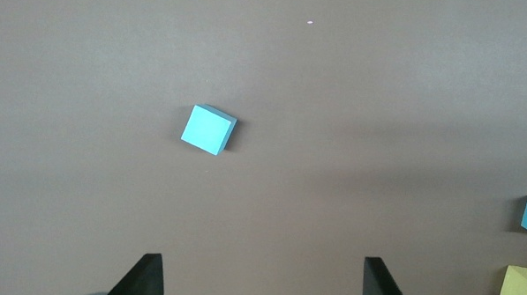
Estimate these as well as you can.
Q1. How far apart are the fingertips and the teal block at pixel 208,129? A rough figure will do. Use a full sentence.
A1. Measured at the fingertips, my distance to the teal block at pixel 208,129 is 39 centimeters.

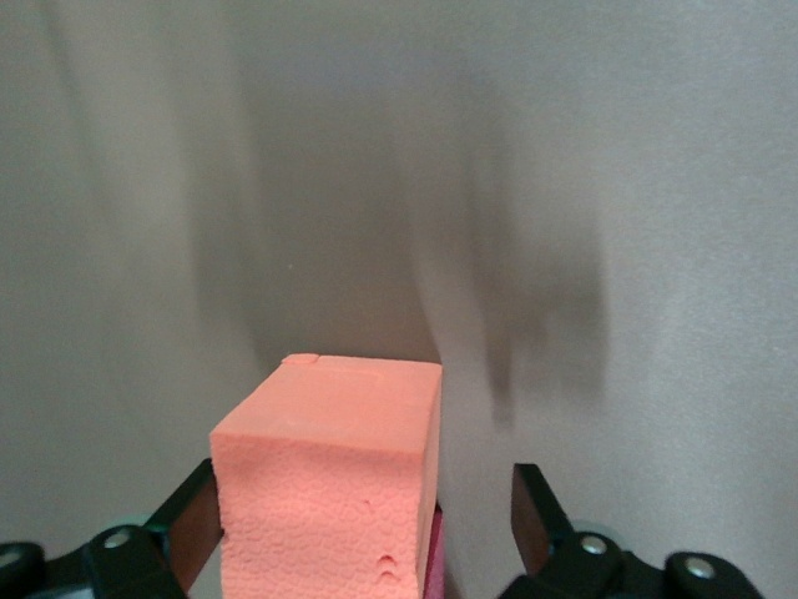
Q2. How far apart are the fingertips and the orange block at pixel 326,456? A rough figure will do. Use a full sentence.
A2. Measured at the fingertips, my distance to the orange block at pixel 326,456 is 4 centimeters.

